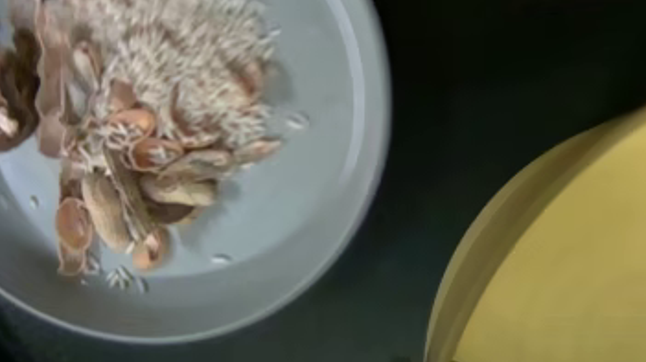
What's the depth of the spot at pixel (576, 300) in this frame, in centimeters? Just the number.
Answer: 12.0
Distance of the spot at pixel (576, 300) relative to the spot at pixel (83, 54), in centimeters? Just the number.
Answer: 20.9
Compute the depth of the spot at pixel (271, 203) in camera coordinates. [centimeters] Just the number.
Answer: 25.1
Camera-to-spot at pixel (297, 81) range, in centimeters? Just the number.
Answer: 24.2
Please report the distance between the lens and the spot at pixel (83, 54). [centimeters] Just the number.
Answer: 25.0
